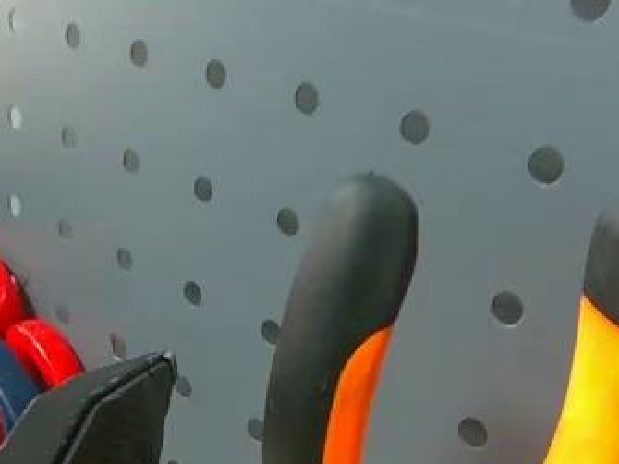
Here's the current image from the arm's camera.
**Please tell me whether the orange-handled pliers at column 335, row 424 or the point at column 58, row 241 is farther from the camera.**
The point at column 58, row 241.

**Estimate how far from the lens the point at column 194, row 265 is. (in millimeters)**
~157 mm.

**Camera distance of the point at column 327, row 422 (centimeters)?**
~8.5 cm.

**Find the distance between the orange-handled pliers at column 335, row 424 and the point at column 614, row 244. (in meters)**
~0.041 m.

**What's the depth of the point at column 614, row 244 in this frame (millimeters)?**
~89 mm.

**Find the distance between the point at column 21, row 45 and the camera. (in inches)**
~7.3 in.

